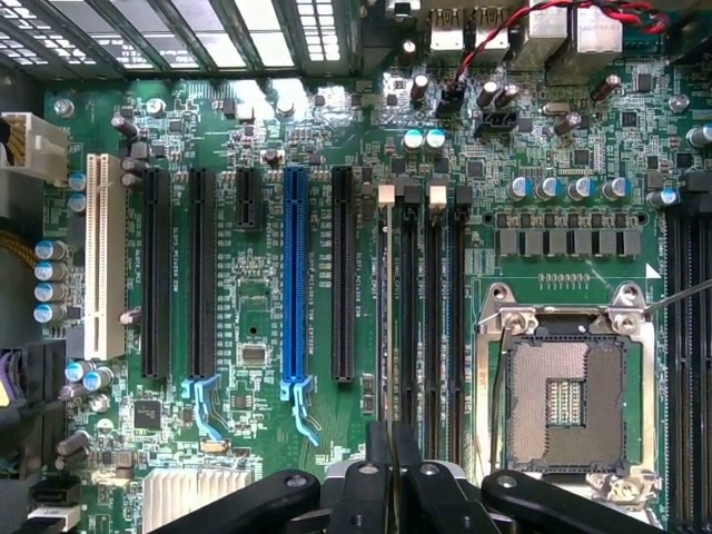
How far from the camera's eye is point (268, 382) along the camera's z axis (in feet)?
0.631

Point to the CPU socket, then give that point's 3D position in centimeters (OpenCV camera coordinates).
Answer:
[566,402], at (9.1, 5.6, 18.8)

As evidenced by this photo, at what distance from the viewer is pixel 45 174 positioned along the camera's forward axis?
0.184 metres

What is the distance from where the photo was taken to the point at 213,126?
195mm

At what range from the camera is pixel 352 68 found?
7.41 inches

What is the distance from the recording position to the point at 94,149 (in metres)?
0.196

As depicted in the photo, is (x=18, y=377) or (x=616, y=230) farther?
(x=616, y=230)

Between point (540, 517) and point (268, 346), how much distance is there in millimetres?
132

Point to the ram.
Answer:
(383, 312)

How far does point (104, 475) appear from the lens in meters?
0.193

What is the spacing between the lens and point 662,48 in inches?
7.42

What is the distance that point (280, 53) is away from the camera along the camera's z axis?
0.177 metres

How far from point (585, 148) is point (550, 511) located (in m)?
0.159

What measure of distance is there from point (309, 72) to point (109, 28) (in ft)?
0.255

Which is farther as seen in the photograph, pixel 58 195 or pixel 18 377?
pixel 58 195

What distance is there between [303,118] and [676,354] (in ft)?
0.627

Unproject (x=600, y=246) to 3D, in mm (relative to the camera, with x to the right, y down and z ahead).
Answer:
(103, -11, 183)

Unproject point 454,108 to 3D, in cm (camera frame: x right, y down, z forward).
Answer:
(4.3, -7.0, 18.7)
